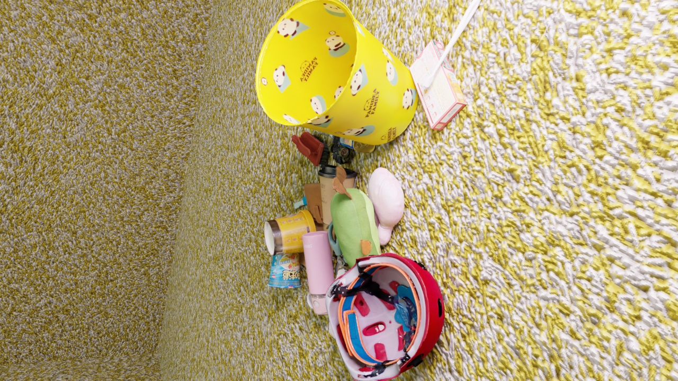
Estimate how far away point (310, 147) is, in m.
1.303
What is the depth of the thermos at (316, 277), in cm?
119.5
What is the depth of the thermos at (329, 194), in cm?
116.1
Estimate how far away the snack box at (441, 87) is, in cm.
90.6
